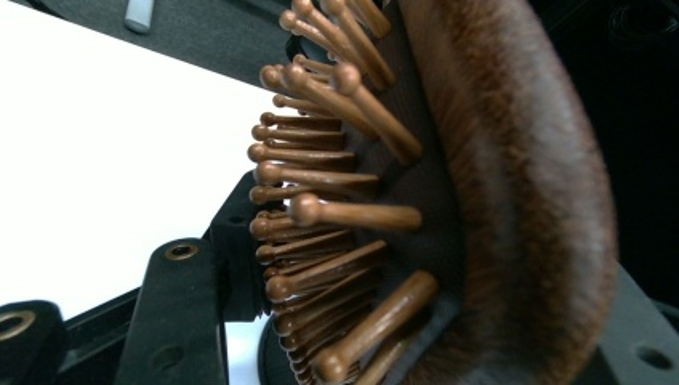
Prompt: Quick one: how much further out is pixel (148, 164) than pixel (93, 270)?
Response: Approx. 4.6 centimeters.

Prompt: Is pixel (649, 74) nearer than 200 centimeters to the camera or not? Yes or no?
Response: Yes.

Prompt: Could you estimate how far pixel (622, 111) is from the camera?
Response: Approx. 107.2 centimeters.

